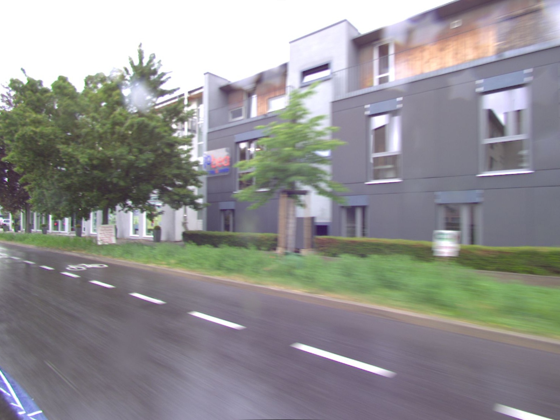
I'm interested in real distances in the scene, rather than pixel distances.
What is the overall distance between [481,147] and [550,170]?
197cm

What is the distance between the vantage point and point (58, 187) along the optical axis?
45.1 ft

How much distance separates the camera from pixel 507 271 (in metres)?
9.55

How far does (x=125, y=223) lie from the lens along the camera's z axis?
2583 centimetres

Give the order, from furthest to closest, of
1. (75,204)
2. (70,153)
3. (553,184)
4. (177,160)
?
(75,204) → (177,160) → (70,153) → (553,184)

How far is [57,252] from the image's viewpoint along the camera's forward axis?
1501cm

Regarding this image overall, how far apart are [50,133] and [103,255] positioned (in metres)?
4.33

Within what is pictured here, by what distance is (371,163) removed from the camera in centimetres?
1368

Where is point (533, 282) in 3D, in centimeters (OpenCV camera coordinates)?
(655, 182, 894)

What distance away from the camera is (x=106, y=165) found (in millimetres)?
12652

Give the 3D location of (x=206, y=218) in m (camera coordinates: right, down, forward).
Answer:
(-4.17, 0.48, 19.94)

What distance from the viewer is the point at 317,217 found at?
15574mm

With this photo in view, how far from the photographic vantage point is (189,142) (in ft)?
43.3

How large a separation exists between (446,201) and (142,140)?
35.8 ft

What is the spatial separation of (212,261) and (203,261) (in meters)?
0.87

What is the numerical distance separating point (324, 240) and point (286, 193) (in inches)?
219

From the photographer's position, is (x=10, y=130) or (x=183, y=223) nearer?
(x=10, y=130)

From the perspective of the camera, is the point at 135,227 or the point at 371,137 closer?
the point at 371,137

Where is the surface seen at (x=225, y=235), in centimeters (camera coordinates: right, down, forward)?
(-271, 121, 1733)

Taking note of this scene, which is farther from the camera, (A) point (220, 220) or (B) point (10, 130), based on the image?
(A) point (220, 220)

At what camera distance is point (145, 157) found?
12399 millimetres

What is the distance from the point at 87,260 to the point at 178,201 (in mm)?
3694

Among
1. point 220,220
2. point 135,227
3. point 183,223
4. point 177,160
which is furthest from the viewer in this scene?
point 135,227
